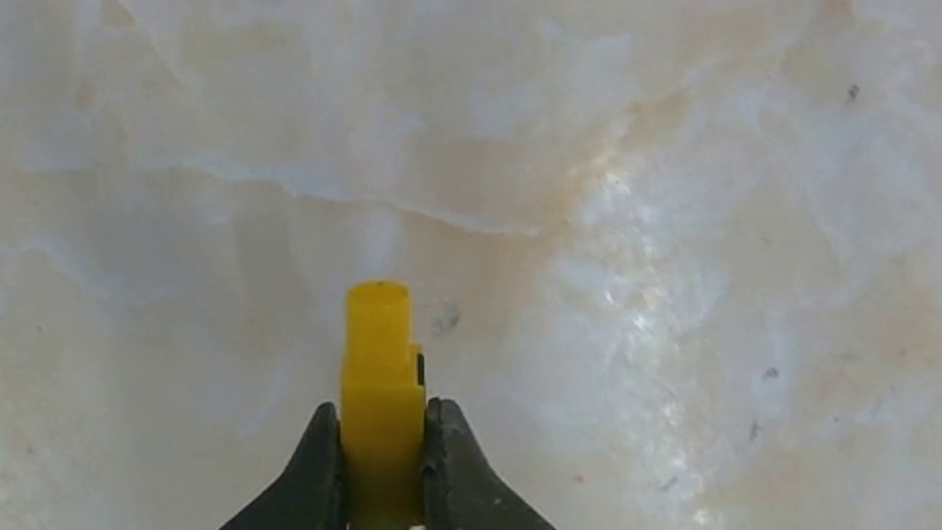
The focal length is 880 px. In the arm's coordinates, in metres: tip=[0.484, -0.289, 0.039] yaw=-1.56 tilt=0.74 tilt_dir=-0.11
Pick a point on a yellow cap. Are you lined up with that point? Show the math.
Yellow cap: at (382, 418)
Where the gripper would land if lowered vertically: (384, 400)
Offset right in the image ≈ -0.005 m
Offset up in the image ≈ 0.008 m, ignoring height (the point only appears below the landing spot because of the viewpoint)
Image right, in the arm's axes = (cos(yaw), sin(yaw)) = (cos(-1.56), sin(-1.56)) = (0.011, -1.000)
Image up, in the arm's axes = (-sin(yaw), cos(yaw)) = (1.000, 0.011)
Move = offset right × image right + offset up × image up = -0.005 × (0.011, -1.000) + 0.008 × (1.000, 0.011) = (0.008, 0.005) m
New position = tip + move = (0.484, -0.289) + (0.008, 0.005) = (0.492, -0.284) m
Distance to move = √(0.008² + 0.005²) = 0.009 m
Lined up (within 0.02 m)? 0.009 < 0.02, so yes
